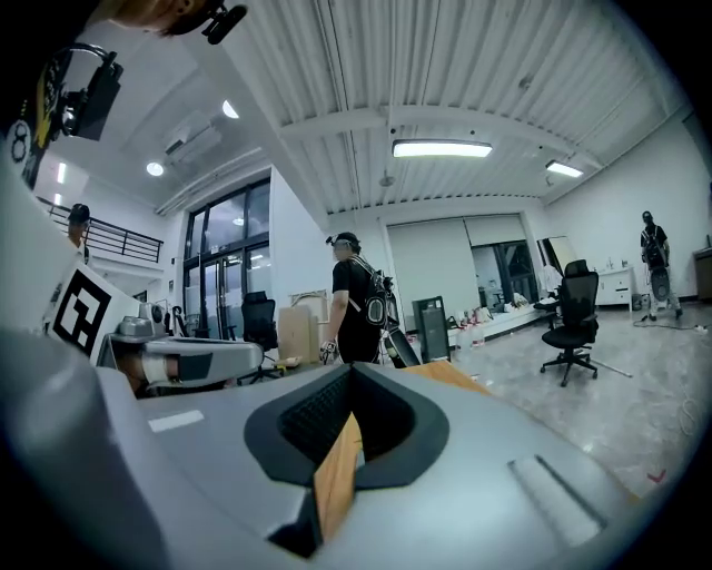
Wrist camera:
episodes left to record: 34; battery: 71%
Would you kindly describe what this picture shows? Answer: A wide-angle view from a gripper shows a bright, white-walled indoor workspace with people wearing dark clothes and backpack-like gear, along with black office chairs and large windows.
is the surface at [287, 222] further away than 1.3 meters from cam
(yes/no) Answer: yes
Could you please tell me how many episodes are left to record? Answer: There are 34 episodes left to record.
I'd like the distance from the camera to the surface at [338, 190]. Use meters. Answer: It's 2.49 meters away.
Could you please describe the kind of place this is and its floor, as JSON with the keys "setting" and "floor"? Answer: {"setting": "indoor workspace with white walls", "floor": "shiny grey"}
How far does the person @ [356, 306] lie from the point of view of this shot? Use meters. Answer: Estimated at 1.21 meters.
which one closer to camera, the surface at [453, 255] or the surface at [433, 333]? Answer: That would be the surface at [433, 333].
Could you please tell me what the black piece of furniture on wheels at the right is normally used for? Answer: Sitting on, usually at a desk
